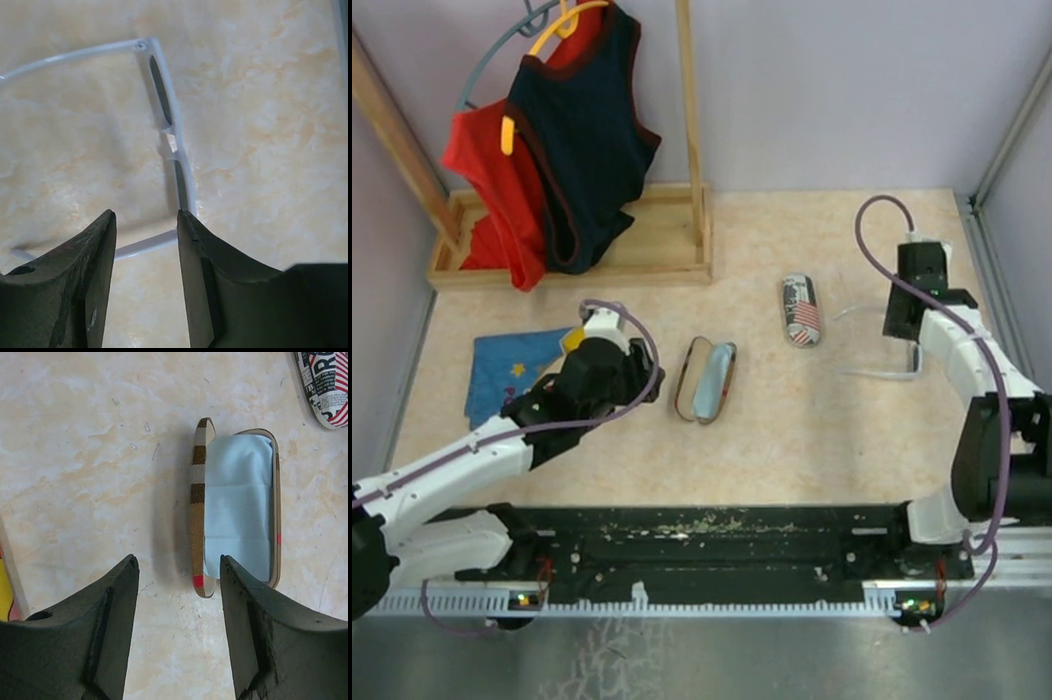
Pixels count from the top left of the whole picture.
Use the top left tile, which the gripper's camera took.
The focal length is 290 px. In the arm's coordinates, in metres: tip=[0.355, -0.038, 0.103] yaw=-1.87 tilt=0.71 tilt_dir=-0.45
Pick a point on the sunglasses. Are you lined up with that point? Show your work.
Sunglasses: pixel (168, 123)
Going straight down, the gripper lands at: (135, 182)
Gap right in the picture ~ 0.026 m
Gap up in the picture ~ 0.048 m
Picture right, in the arm's axes = (cos(yaw), sin(yaw)) = (cos(-1.87), sin(-1.87)) = (-0.295, -0.956)
Picture up, in the arm's axes = (-sin(yaw), cos(yaw)) = (0.956, -0.295)
Move = gap right * picture right + gap up * picture up = 0.026 * (-0.295, -0.956) + 0.048 * (0.956, -0.295) = (0.038, -0.039) m
New position = tip + move = (0.355, -0.038) + (0.038, -0.039) = (0.393, -0.077) m
Distance to move = sqrt(0.038**2 + (-0.039)**2) = 0.054 m
Lined up (within 0.02 m)? 0.054 >= 0.02, so no
